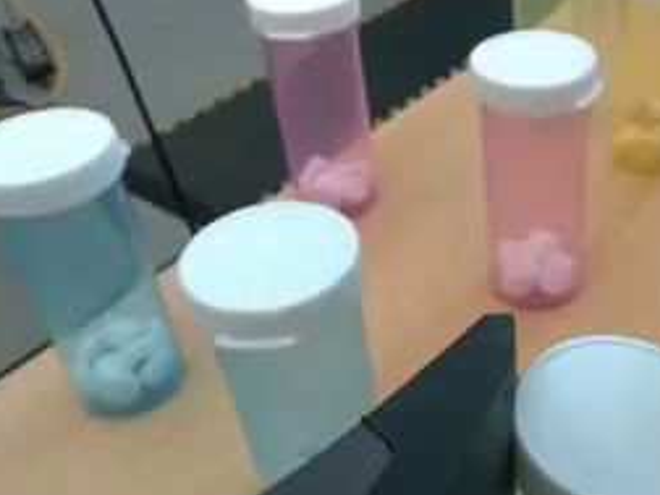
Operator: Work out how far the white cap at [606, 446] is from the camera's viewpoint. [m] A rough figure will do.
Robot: 0.09 m
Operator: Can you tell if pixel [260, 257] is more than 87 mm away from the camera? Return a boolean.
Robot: true
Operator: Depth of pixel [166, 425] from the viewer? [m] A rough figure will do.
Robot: 0.19 m
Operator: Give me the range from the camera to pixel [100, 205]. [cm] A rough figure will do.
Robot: 17 cm
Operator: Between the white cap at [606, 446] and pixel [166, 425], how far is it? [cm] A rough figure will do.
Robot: 12 cm
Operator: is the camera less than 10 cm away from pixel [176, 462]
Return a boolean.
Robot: false
